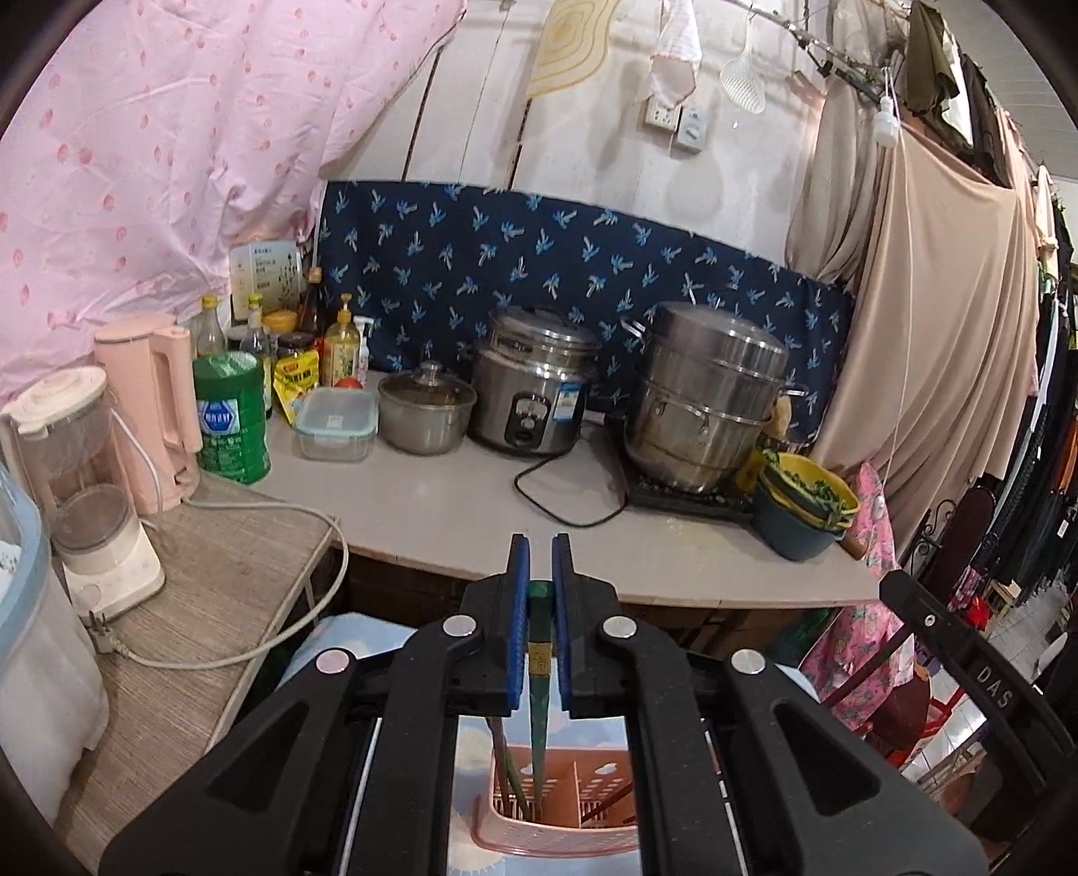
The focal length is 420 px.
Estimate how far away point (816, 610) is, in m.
0.77
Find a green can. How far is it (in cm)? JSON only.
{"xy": [229, 418], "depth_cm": 45.9}
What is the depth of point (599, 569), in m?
0.57
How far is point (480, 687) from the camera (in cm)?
6.5
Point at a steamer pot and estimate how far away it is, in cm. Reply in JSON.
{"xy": [708, 397], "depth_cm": 65.4}
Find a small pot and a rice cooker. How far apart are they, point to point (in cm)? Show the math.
Small pot: pixel (424, 410), depth ≈ 69.6 cm
Rice cooker: pixel (533, 384), depth ≈ 73.8 cm
Difference in the image plane ≈ 19.4 cm
Depth difference = 73.8 - 69.6 = 4.2 cm
Straight-line distance = √(difference in the image plane² + depth difference²) = √(19.4² + 4.2²) = 19.8 cm
